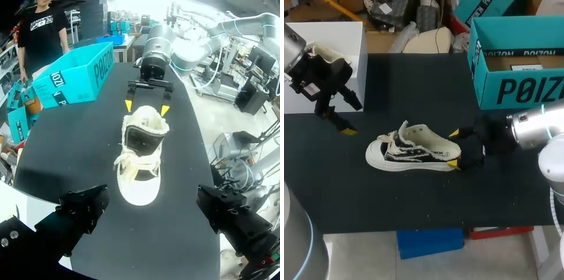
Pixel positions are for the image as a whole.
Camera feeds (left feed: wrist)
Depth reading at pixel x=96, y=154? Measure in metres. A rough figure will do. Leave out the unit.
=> 0.36
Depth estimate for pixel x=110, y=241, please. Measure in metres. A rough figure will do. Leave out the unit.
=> 0.21
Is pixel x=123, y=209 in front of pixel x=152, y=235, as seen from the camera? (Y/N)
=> N
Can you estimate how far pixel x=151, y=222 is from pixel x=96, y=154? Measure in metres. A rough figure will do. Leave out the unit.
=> 0.25
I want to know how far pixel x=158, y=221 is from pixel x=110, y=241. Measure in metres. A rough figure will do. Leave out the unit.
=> 0.13
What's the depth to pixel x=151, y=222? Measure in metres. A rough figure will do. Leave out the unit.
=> 0.25
